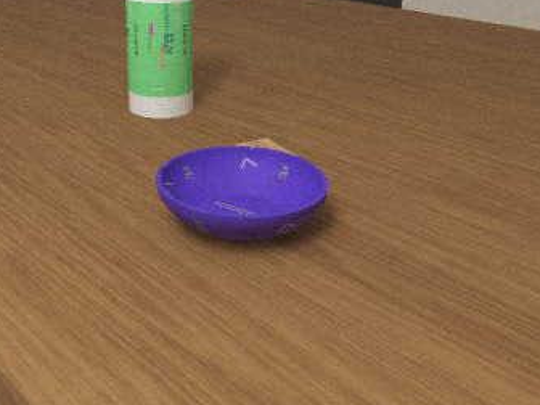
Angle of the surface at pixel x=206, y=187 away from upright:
52 deg
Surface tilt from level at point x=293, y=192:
42 deg
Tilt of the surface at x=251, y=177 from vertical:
47 deg
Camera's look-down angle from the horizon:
26 deg
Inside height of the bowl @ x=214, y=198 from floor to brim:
2.0 cm
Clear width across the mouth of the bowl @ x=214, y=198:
7.5 cm
